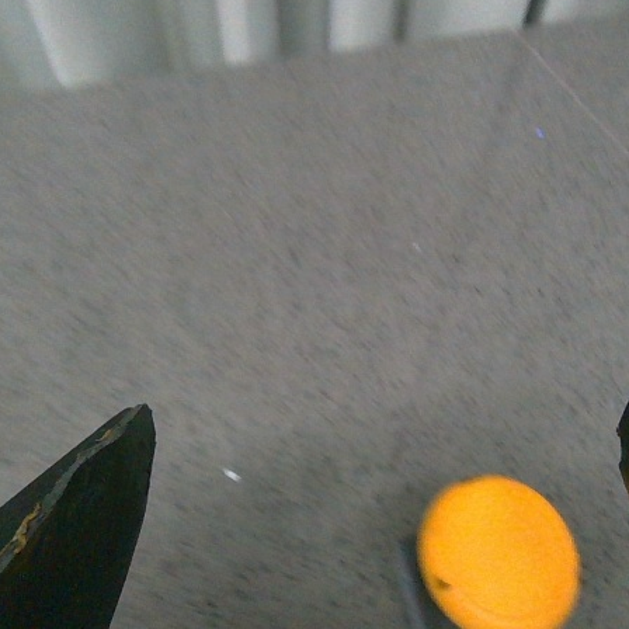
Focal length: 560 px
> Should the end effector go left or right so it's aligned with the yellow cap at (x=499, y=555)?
right
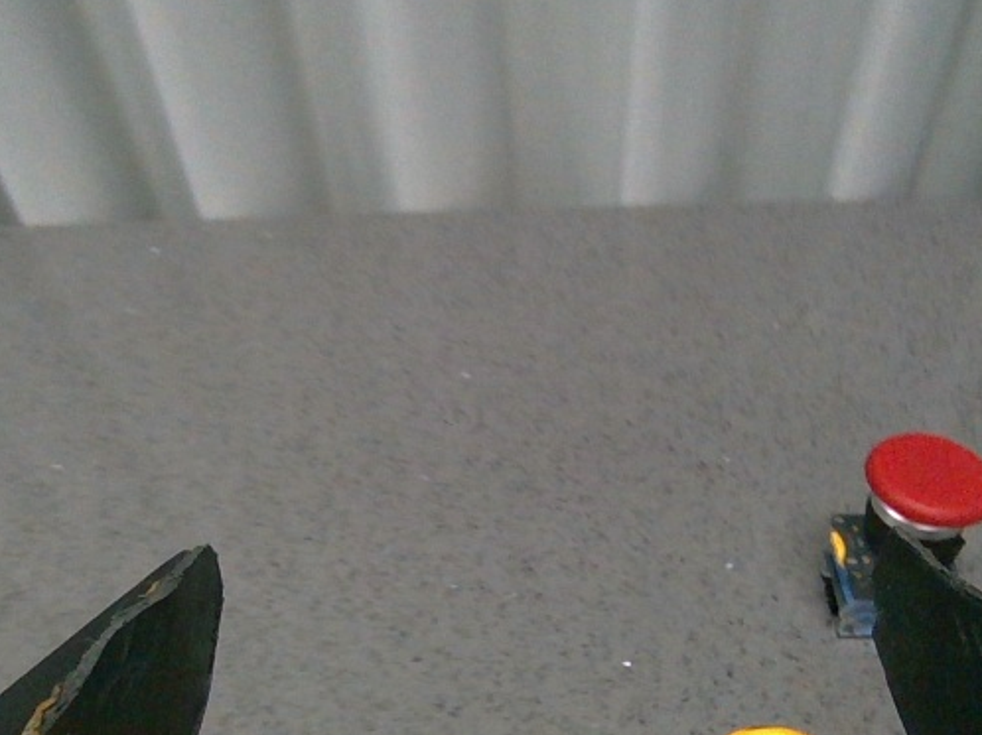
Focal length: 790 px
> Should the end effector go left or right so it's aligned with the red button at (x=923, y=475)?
right
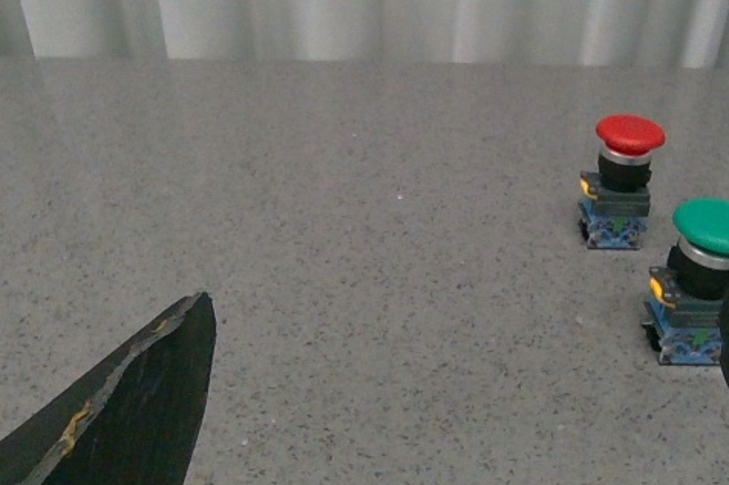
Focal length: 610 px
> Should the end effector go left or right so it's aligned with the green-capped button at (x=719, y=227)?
right
